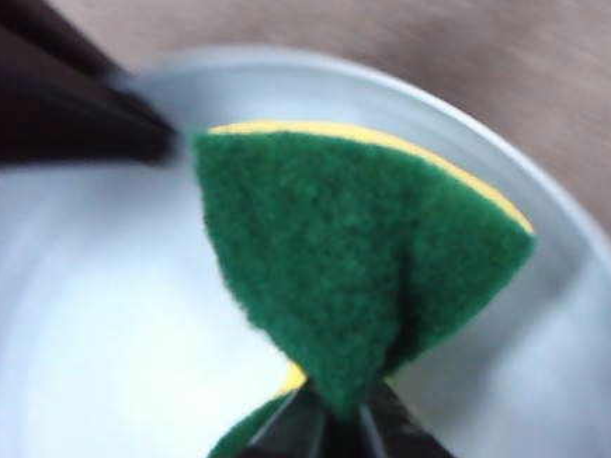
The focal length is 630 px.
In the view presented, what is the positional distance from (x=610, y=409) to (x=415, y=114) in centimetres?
14.0

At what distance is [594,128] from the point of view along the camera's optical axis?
0.30 meters

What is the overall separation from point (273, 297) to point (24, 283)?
13.6cm

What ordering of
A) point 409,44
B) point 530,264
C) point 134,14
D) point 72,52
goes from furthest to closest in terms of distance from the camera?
point 134,14 > point 409,44 > point 530,264 > point 72,52

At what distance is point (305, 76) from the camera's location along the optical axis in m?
0.24

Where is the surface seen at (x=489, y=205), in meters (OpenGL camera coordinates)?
(0.037, 0.005, -0.125)

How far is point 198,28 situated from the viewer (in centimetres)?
38.3

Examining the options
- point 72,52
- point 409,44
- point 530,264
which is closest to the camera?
point 72,52

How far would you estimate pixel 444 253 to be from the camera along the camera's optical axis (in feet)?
0.40

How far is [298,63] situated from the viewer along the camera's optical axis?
0.791ft

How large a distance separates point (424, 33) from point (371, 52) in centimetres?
3.0

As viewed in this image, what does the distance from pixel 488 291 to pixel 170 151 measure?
12.1cm

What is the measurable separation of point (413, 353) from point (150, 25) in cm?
32.8

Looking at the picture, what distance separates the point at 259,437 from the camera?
0.10 m

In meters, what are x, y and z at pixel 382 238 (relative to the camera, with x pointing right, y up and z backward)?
(0.015, -0.002, -0.119)

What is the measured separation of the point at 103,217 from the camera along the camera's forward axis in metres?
0.23

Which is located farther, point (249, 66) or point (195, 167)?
point (249, 66)

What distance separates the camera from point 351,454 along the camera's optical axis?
0.11 meters

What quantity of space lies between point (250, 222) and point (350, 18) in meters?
0.26

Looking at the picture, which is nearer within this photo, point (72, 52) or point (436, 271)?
point (436, 271)

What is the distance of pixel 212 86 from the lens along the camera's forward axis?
22.6 centimetres

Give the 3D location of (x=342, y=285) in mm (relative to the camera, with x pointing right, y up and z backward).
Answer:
(7, -11, -116)

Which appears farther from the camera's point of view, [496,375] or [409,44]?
[409,44]
